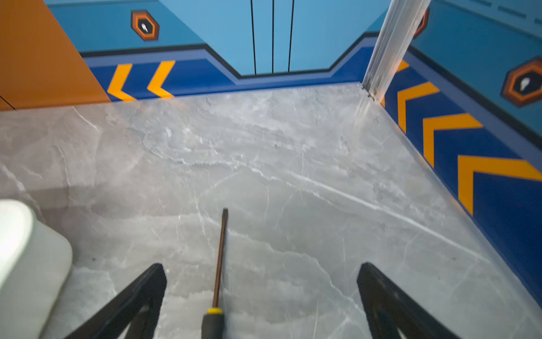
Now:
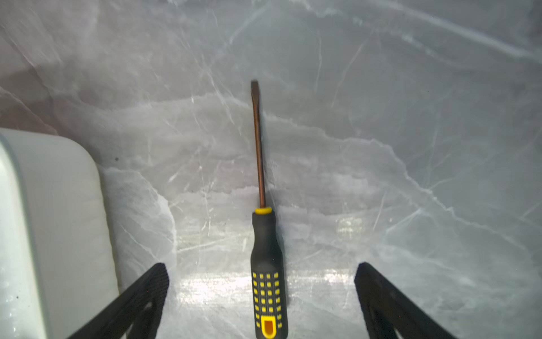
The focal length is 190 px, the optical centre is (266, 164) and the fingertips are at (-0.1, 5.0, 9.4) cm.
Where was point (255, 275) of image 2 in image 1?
out of view
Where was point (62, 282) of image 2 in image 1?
out of view
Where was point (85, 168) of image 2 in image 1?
[63, 262]
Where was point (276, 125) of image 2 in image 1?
[236, 239]
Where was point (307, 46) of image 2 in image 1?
[261, 193]
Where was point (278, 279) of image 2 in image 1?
out of view
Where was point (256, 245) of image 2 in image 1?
out of view
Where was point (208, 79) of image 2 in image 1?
[194, 205]
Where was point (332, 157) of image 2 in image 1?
[276, 266]
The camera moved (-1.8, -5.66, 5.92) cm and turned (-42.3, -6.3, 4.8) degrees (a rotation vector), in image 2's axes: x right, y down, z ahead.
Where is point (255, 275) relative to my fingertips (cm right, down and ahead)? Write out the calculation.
Match in image 1: out of view, so can't triangulate
Estimated depth ~ 14.6 cm
Right of the camera ~ -0.8 cm
Down from the camera ~ 7.9 cm
Offset = (right, down, depth) - fingertips = (-0.8, 7.9, 14.6) - (-0.1, 5.0, 9.4) = (-0.7, 2.9, 5.2) cm
Would closing now pinch that exact spot? no
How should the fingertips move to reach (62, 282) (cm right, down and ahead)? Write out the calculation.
Match in image 1: out of view, so can't triangulate
Estimated depth ~ 13.5 cm
Right of the camera ~ -14.5 cm
Down from the camera ~ 7.9 cm
Offset = (right, down, depth) - fingertips = (-14.5, 7.9, 13.5) - (-0.1, 5.0, 9.4) = (-14.4, 2.9, 4.1) cm
Would closing now pinch that exact spot? no
